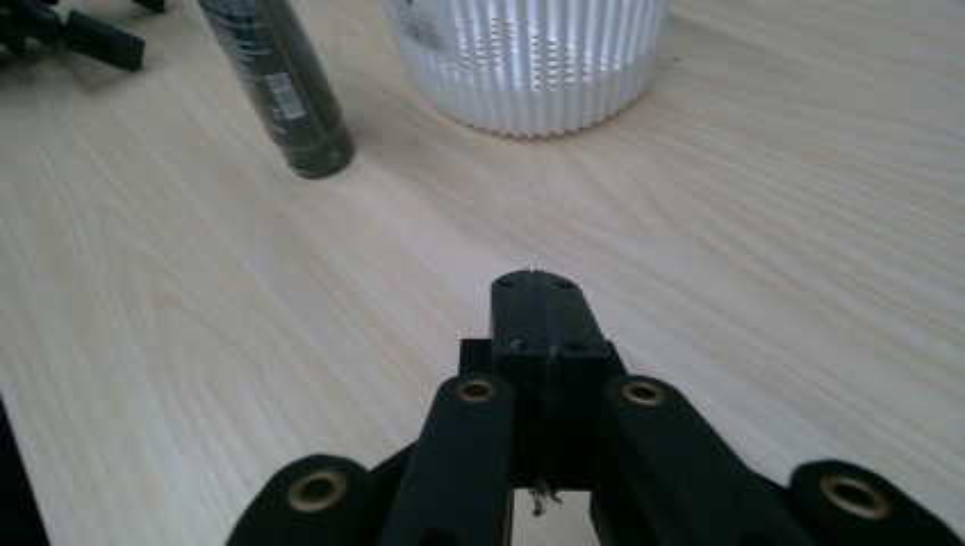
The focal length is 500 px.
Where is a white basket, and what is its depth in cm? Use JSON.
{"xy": [531, 67], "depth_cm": 21.3}
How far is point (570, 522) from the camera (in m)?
0.146
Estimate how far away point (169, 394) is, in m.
0.196
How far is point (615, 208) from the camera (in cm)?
22.1
